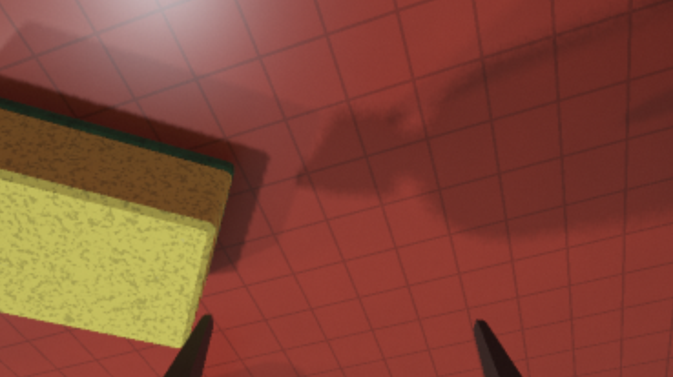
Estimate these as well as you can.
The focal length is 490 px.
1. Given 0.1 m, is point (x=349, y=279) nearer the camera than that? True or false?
false
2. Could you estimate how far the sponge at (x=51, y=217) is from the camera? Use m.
The camera is 0.141 m from the sponge at (x=51, y=217).
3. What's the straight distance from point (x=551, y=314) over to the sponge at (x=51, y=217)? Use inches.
Around 8.1 in, point to point.
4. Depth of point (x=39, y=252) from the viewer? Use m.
0.148 m from the camera.
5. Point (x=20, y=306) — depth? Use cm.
Maybe 16.0 cm.
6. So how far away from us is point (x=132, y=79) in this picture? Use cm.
Roughly 16.1 cm from the viewpoint.
